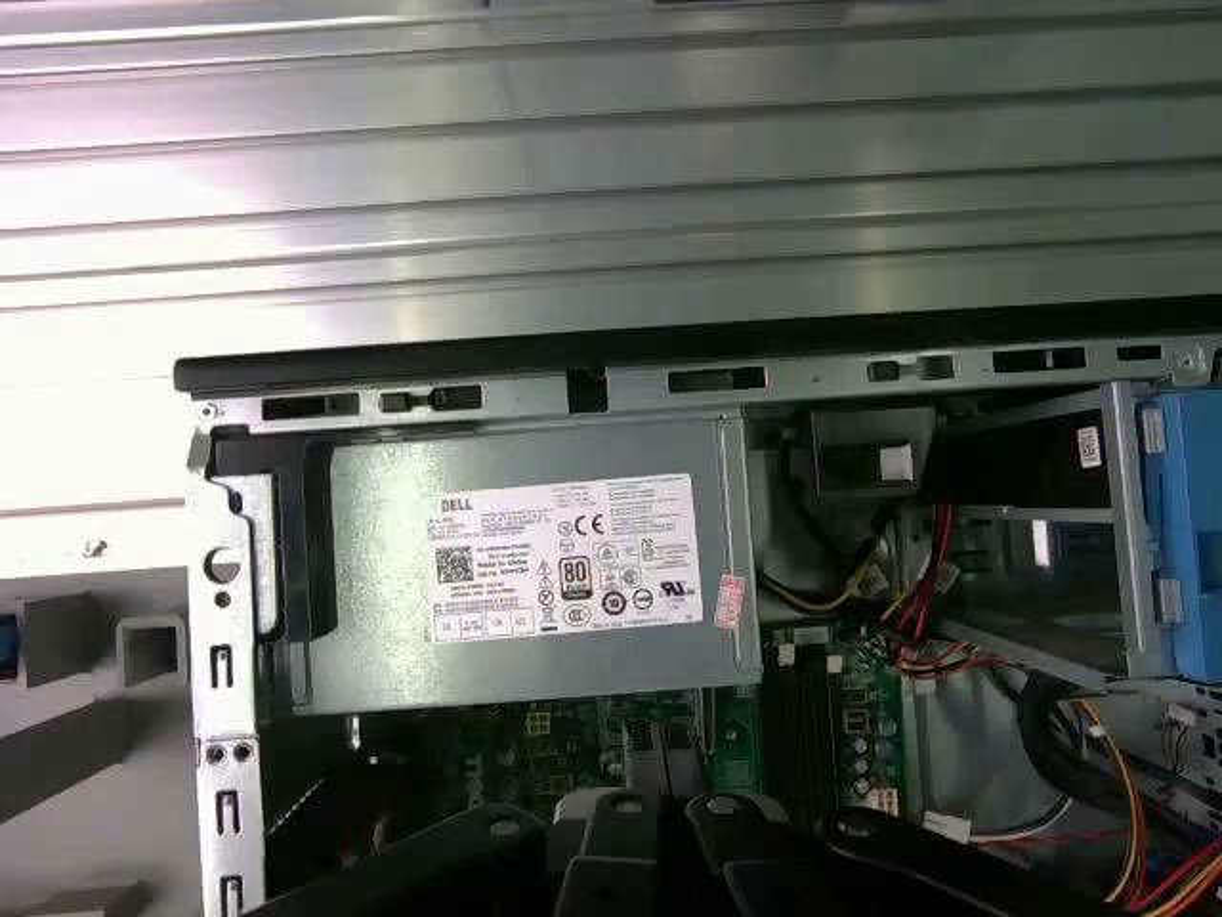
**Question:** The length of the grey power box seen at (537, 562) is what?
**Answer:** About 118 millimeters

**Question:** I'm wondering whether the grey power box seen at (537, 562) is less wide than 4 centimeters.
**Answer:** No

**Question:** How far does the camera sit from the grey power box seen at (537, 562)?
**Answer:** About 215 millimeters

